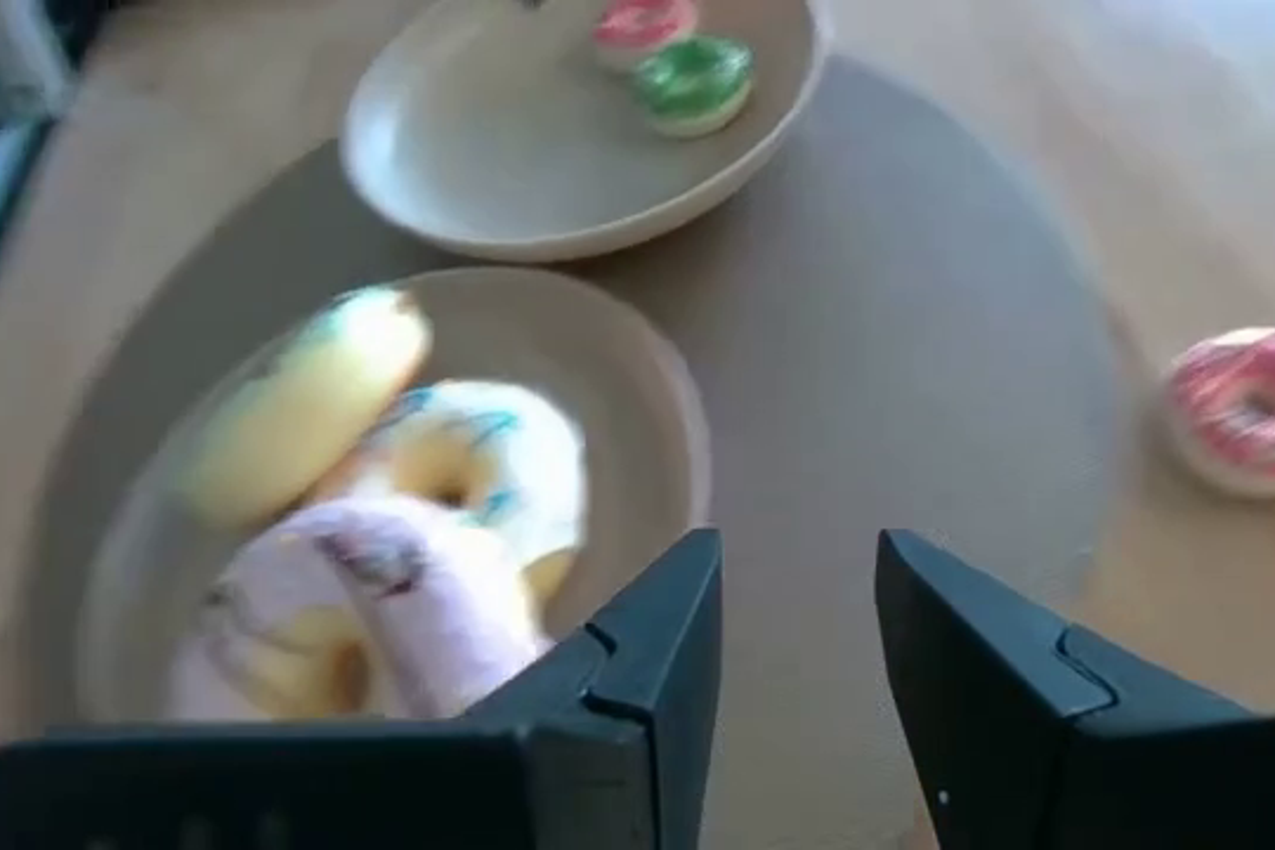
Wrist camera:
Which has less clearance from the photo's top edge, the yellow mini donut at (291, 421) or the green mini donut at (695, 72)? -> The green mini donut
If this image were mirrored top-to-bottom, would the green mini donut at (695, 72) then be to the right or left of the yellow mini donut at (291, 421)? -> Right
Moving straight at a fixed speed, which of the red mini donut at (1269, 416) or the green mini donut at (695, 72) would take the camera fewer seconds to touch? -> The red mini donut
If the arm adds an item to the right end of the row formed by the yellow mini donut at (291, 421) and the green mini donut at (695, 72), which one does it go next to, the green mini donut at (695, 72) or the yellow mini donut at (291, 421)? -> The green mini donut
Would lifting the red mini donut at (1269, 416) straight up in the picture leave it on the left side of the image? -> No
